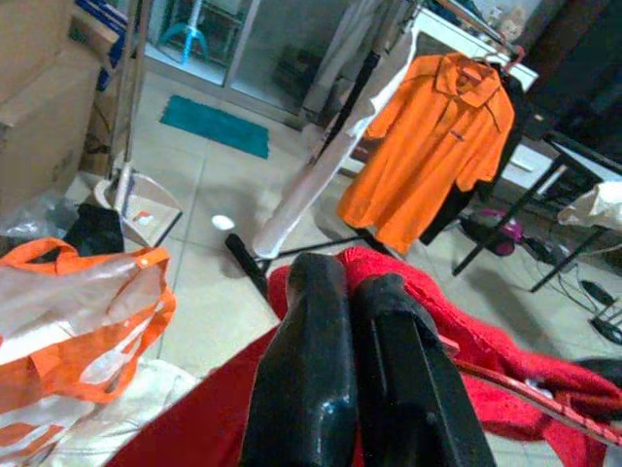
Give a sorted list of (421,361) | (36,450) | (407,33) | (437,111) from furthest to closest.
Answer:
(437,111) > (407,33) > (36,450) > (421,361)

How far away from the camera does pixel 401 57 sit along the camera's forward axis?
0.817m

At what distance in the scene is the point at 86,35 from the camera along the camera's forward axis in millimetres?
1025

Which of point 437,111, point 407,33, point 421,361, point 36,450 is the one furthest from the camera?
point 437,111

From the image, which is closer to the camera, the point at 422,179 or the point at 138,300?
the point at 138,300

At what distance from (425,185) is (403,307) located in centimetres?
136.1

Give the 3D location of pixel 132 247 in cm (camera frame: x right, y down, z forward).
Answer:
(-50.3, 4.0, 110.3)

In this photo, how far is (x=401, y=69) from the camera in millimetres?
800

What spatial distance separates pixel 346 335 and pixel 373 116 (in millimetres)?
817

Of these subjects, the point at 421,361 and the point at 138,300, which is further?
the point at 138,300

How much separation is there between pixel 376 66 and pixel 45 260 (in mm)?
764

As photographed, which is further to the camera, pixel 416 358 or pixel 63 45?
pixel 63 45

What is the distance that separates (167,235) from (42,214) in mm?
373

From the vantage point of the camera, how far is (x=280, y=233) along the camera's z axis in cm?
107.8

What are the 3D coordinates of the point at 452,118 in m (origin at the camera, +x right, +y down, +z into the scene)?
(0.452, -0.370, 1.259)

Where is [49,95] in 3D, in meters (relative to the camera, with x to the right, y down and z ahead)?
(-0.549, -0.288, 0.820)

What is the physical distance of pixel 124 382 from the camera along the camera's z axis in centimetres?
72.2

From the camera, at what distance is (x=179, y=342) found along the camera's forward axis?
0.951 metres

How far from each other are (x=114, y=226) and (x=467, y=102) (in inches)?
41.64

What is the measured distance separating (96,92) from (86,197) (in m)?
0.299

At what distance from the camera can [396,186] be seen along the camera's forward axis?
1.415 metres

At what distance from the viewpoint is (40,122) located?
804 mm

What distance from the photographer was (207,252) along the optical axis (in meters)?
1.215
